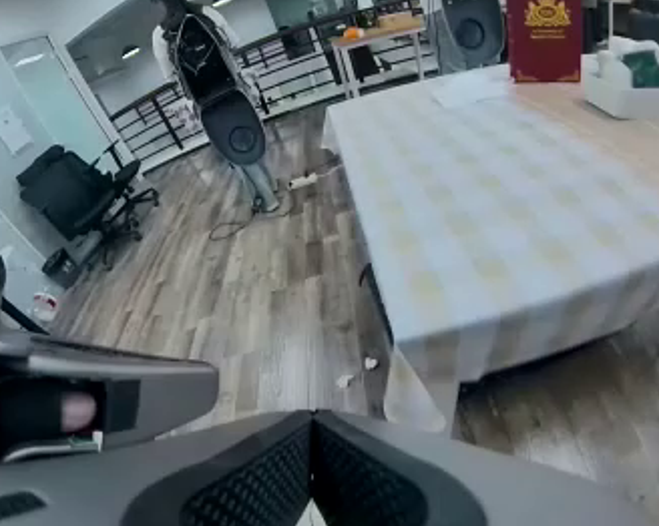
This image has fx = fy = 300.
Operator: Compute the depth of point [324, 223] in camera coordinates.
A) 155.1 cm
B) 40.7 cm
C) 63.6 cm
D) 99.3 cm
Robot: A
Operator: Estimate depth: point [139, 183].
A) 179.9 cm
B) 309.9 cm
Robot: B
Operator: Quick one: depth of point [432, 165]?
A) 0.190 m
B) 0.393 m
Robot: B
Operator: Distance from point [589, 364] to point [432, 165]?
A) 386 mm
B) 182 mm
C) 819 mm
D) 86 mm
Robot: C
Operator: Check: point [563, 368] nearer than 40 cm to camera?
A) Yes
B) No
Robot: B
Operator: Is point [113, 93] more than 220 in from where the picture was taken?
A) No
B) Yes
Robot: A
